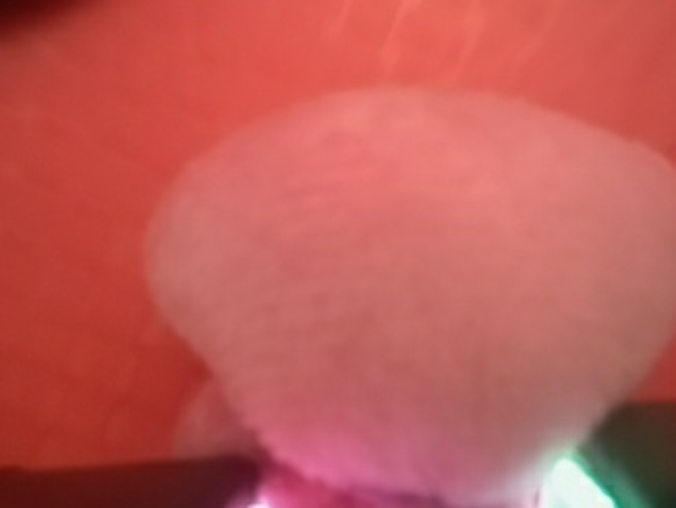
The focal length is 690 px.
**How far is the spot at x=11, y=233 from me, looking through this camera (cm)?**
10.1

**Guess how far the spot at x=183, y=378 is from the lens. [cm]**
10.1

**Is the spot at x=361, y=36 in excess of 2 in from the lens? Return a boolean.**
True

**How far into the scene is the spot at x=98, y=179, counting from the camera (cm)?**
9.9

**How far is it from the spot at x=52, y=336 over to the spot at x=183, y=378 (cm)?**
2.0

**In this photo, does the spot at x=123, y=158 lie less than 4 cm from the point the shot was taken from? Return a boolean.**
False

